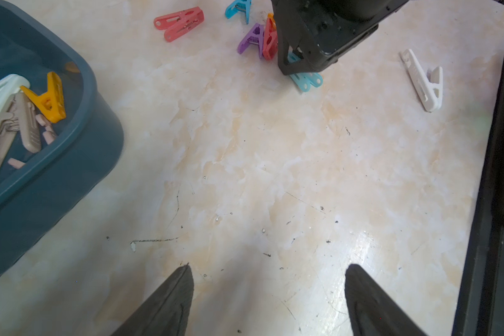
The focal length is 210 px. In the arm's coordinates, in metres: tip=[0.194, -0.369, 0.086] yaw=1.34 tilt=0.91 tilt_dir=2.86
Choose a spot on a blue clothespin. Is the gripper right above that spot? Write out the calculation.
Blue clothespin: at (241, 5)
Spot straight below the gripper: (258, 275)
Error right in the image ≈ -0.025 m
Error up in the image ≈ 0.288 m
Image right, in the arm's axes = (cos(yaw), sin(yaw)) = (cos(1.34), sin(1.34)) = (0.229, 0.973)
Image up, in the arm's axes = (-sin(yaw), cos(yaw)) = (-0.973, 0.229)
Move = error right × image right + error up × image up = -0.025 × (0.229, 0.973) + 0.288 × (-0.973, 0.229) = (-0.286, 0.042) m
Target = tip + move = (0.194, -0.369) + (-0.286, 0.042) = (-0.092, -0.327) m
Distance to move = √((-0.286)² + 0.042²) = 0.289 m
Lined up (within 0.02 m)? 0.289 ≥ 0.02, so no
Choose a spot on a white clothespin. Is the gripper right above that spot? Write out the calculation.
White clothespin: at (428, 88)
Spot straight below the gripper: (258, 275)
Error right in the image ≈ 0.187 m
Error up in the image ≈ 0.172 m
Image right, in the arm's axes = (cos(yaw), sin(yaw)) = (cos(1.34), sin(1.34)) = (0.229, 0.973)
Image up, in the arm's axes = (-sin(yaw), cos(yaw)) = (-0.973, 0.229)
Move = error right × image right + error up × image up = 0.187 × (0.229, 0.973) + 0.172 × (-0.973, 0.229) = (-0.125, 0.221) m
Target = tip + move = (0.194, -0.369) + (-0.125, 0.221) = (0.069, -0.148) m
Distance to move = √((-0.125)² + 0.221²) = 0.254 m
Lined up (within 0.02 m)? 0.254 ≥ 0.02, so no
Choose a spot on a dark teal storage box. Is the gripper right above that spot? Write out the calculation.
Dark teal storage box: at (27, 54)
Spot straight below the gripper: (258, 275)
Error right in the image ≈ -0.215 m
Error up in the image ≈ 0.172 m
Image right, in the arm's axes = (cos(yaw), sin(yaw)) = (cos(1.34), sin(1.34)) = (0.229, 0.973)
Image up, in the arm's axes = (-sin(yaw), cos(yaw)) = (-0.973, 0.229)
Move = error right × image right + error up × image up = -0.215 × (0.229, 0.973) + 0.172 × (-0.973, 0.229) = (-0.217, -0.170) m
Target = tip + move = (0.194, -0.369) + (-0.217, -0.170) = (-0.023, -0.539) m
Distance to move = √((-0.217)² + (-0.170)²) = 0.276 m
Lined up (within 0.02 m)? 0.276 ≥ 0.02, so no
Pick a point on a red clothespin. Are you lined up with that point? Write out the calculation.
Red clothespin: at (178, 22)
Spot straight below the gripper: (258, 275)
Error right in the image ≈ -0.094 m
Error up in the image ≈ 0.242 m
Image right, in the arm's axes = (cos(yaw), sin(yaw)) = (cos(1.34), sin(1.34)) = (0.229, 0.973)
Image up, in the arm's axes = (-sin(yaw), cos(yaw)) = (-0.973, 0.229)
Move = error right × image right + error up × image up = -0.094 × (0.229, 0.973) + 0.242 × (-0.973, 0.229) = (-0.257, -0.036) m
Target = tip + move = (0.194, -0.369) + (-0.257, -0.036) = (-0.063, -0.405) m
Distance to move = √((-0.257)² + (-0.036)²) = 0.260 m
Lined up (within 0.02 m)? 0.260 ≥ 0.02, so no
